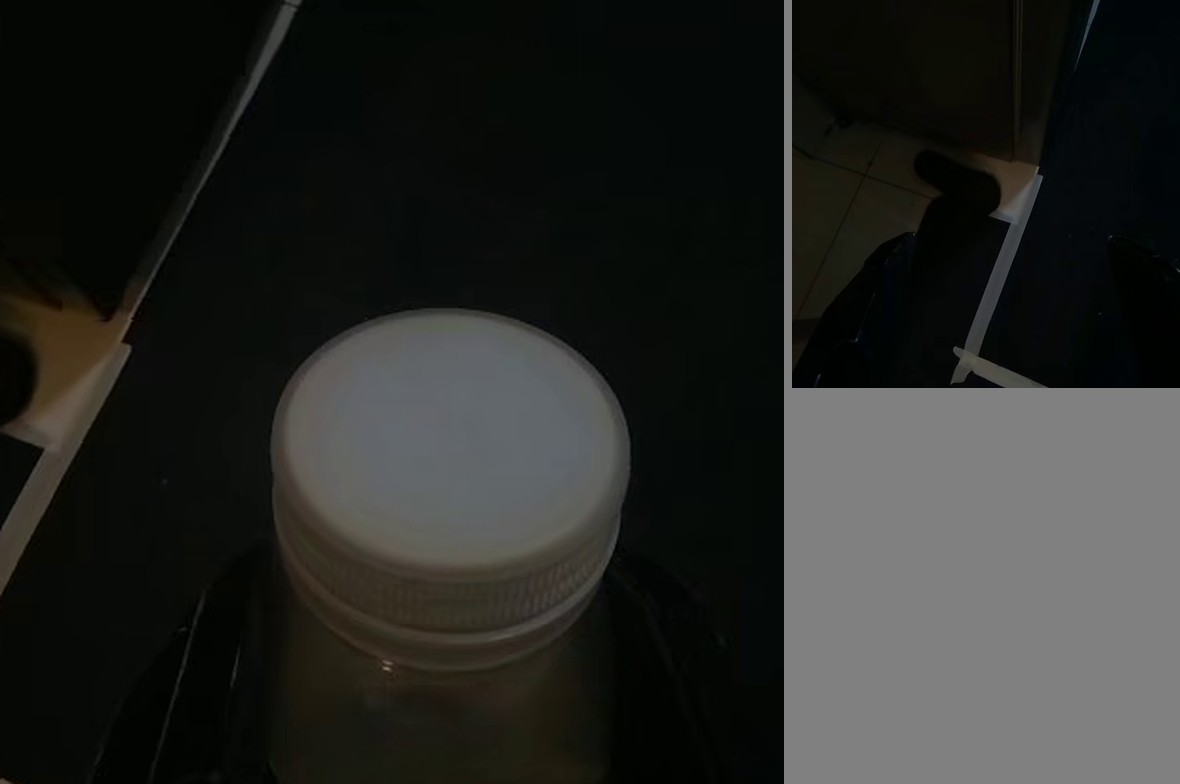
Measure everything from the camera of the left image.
To pick up the white cap at (446, 461), how wide is it across, in centimeters?
Answer:
3.3
what depth is the white cap at (446, 461) at
Use centimeters.
Answer:
7.2
